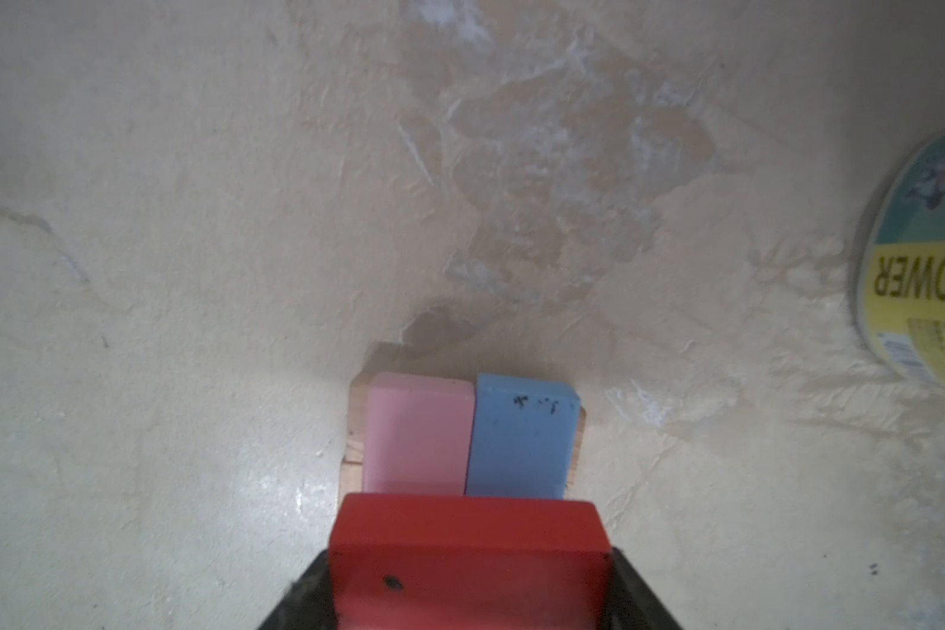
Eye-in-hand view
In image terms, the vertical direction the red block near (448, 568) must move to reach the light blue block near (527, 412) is up.
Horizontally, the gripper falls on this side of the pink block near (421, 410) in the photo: right
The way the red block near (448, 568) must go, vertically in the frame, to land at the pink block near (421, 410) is up.
